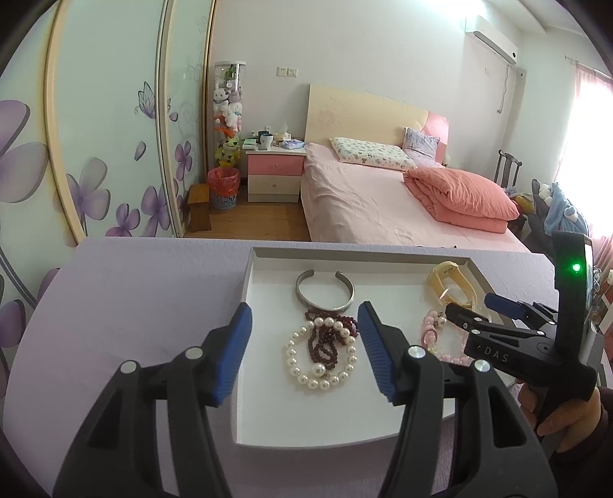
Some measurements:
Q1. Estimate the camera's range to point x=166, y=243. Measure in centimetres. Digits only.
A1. 30.1

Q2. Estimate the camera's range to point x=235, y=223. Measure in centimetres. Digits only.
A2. 164.1

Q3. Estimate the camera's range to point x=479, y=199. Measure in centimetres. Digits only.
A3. 103.8

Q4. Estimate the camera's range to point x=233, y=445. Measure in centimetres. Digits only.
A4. 12.7

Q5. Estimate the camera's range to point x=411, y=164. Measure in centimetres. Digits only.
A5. 165.9

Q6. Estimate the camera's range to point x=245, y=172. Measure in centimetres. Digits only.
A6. 187.2

